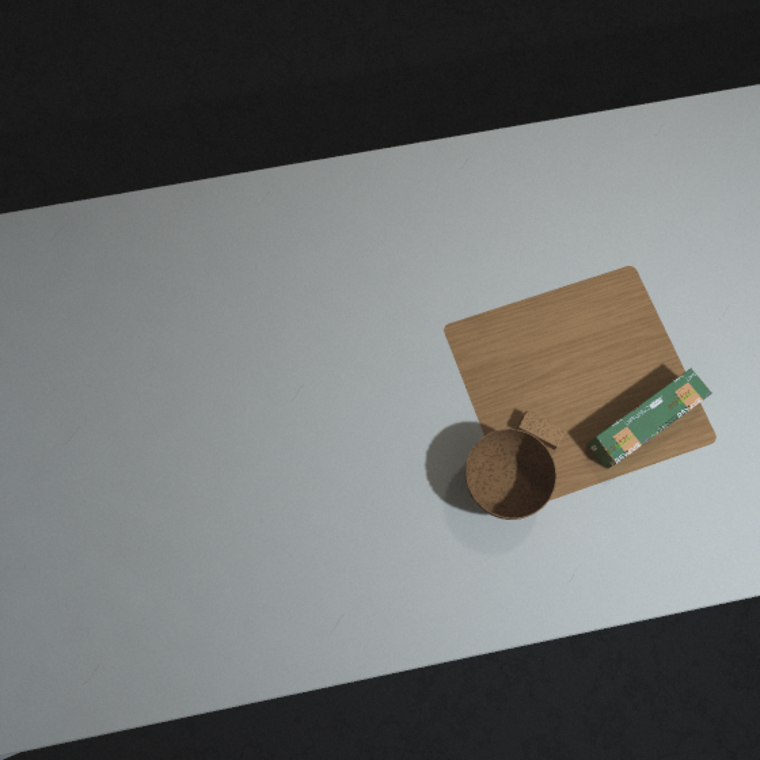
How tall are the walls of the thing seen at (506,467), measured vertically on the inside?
Approximately 51 millimetres.
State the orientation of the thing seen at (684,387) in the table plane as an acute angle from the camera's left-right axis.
Approximately 35 deg.
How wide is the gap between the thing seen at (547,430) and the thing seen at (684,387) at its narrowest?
Approximately 32 millimetres.
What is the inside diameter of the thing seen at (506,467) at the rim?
Approximately 102 millimetres.
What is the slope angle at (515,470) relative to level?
Approximately 0 deg.
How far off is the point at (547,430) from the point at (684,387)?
Approximately 174 millimetres.
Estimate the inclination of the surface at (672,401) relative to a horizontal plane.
Approximately 0 deg.
